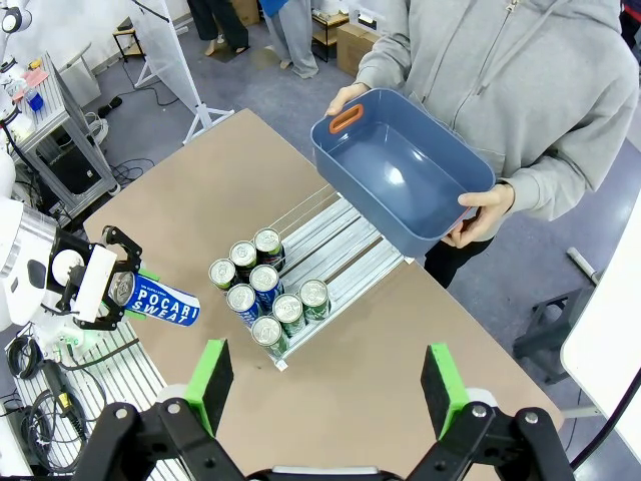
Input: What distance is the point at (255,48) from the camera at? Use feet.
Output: 8 ft
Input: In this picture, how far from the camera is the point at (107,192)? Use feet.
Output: 6 ft
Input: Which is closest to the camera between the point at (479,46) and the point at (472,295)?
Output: the point at (479,46)
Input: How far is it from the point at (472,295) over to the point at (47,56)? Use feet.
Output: 10 ft
